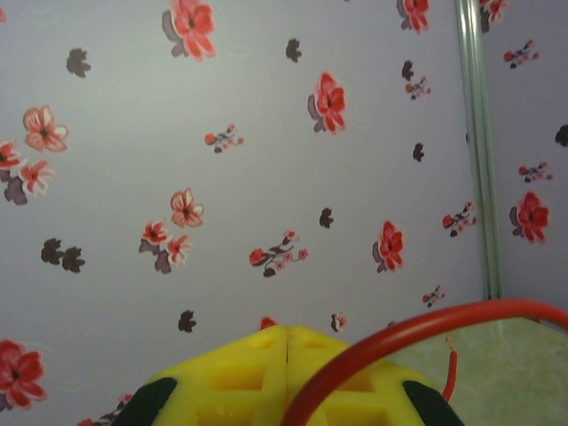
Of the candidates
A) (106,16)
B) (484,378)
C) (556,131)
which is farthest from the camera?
(556,131)

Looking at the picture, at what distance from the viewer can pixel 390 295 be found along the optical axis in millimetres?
798

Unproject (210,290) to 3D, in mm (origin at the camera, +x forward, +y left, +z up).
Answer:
(643, 135, -144)

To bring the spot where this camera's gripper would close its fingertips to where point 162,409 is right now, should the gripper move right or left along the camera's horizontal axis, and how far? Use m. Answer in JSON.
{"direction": "left", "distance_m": 0.020}

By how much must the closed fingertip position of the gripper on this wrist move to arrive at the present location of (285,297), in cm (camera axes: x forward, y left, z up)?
(60.5, -0.1, -14.1)

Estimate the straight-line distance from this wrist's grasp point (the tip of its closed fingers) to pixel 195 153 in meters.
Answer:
0.552

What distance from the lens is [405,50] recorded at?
2.435ft

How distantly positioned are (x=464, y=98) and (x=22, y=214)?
910 mm

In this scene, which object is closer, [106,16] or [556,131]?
[106,16]

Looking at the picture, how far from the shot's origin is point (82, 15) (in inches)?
20.61

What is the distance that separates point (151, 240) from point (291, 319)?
12.55 inches

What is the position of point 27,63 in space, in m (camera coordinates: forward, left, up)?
(0.505, 0.374, 0.218)

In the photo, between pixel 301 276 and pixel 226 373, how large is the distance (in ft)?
2.121

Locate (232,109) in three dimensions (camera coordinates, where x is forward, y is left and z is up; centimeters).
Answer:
(62.4, 9.3, 18.5)

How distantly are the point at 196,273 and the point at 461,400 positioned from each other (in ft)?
1.695

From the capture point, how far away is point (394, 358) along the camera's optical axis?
74.5 centimetres

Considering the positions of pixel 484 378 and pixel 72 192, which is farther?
pixel 484 378

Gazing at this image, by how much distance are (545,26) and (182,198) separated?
0.749 metres

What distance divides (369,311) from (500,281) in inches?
14.87

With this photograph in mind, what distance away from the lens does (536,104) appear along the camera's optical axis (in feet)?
2.303

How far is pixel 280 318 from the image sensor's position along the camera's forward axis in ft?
2.313

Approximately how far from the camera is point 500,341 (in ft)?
2.374

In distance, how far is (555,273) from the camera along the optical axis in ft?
2.489

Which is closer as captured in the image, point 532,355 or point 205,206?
point 205,206

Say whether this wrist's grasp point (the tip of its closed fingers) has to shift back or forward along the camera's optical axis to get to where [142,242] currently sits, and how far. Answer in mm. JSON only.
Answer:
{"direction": "forward", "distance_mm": 496}

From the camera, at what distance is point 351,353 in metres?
0.063

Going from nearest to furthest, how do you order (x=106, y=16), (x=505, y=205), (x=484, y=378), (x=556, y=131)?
(x=106, y=16), (x=484, y=378), (x=556, y=131), (x=505, y=205)
